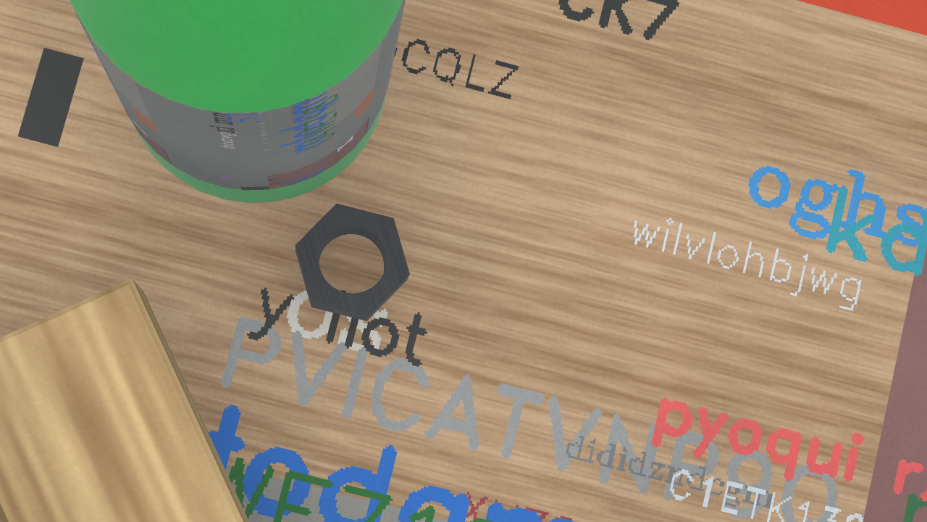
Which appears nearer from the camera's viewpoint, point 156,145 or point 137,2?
point 137,2

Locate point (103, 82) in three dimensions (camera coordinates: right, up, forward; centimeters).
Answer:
(-7.0, 3.5, 31.7)

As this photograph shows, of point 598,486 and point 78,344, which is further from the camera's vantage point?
point 598,486

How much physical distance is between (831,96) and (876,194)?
0.022 m

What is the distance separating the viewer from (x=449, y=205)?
1.049 ft

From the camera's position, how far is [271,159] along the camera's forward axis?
27.4 cm

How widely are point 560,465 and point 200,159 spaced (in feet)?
0.306

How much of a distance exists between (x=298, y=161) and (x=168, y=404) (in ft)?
0.161

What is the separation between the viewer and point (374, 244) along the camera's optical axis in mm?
318

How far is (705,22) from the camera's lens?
0.330m

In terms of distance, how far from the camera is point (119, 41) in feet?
0.727

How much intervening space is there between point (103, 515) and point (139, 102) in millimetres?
77

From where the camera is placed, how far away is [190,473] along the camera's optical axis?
287mm

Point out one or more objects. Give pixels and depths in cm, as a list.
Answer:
- nut [358,225]: 30.7 cm

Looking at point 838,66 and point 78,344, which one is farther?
point 838,66

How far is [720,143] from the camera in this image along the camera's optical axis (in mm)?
327

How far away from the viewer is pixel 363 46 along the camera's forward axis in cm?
23.0

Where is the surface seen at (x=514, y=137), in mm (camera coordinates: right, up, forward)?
(10, 24, 323)
